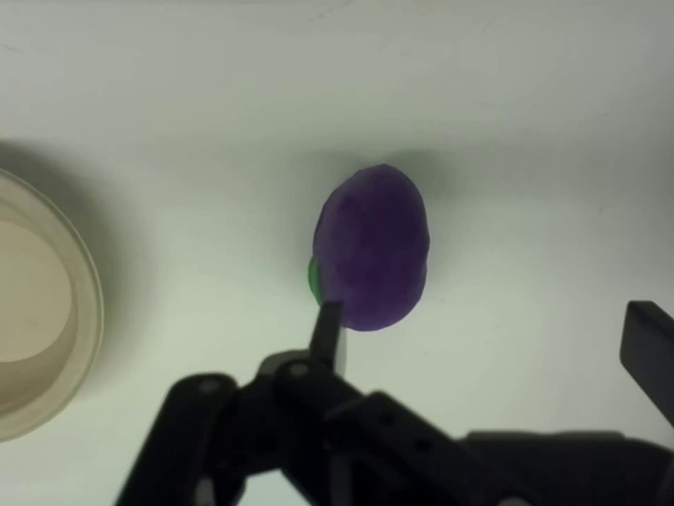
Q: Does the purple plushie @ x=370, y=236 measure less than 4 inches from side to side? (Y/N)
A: Y
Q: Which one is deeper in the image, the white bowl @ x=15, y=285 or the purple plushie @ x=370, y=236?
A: The white bowl
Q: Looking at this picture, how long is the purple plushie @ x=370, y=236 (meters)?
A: 0.086 meters
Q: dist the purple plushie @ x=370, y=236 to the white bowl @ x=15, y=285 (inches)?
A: 8.8 inches
